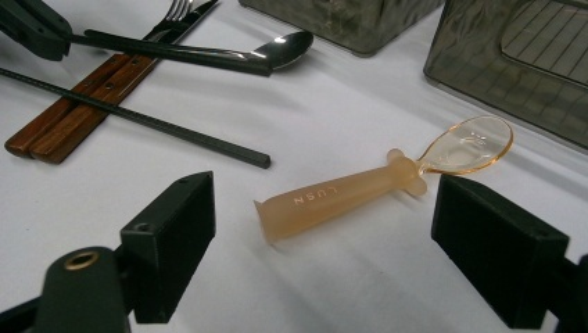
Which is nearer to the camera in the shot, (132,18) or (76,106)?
(76,106)

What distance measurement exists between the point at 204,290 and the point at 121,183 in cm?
7.8

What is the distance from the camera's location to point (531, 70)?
0.486 ft

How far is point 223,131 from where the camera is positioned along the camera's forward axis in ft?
0.585

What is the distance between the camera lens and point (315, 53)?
0.726 feet

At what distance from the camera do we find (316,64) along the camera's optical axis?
0.697 ft

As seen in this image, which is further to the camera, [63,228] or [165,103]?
[165,103]

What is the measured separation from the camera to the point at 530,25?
21.4 centimetres

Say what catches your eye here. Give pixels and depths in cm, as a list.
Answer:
- amber plastic spoon (375, 189): 13.8 cm

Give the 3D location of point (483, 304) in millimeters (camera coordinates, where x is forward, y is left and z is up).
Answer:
(113, -71, -52)

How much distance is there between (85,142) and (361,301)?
17.8cm

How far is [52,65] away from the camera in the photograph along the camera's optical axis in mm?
237

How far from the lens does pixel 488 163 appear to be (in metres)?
0.148

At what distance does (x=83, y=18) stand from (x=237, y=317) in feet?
1.036

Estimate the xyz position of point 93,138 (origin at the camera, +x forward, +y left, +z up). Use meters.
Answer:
(0.183, 0.122, 0.017)

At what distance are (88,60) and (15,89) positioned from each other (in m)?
0.052

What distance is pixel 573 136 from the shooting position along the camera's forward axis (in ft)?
0.505
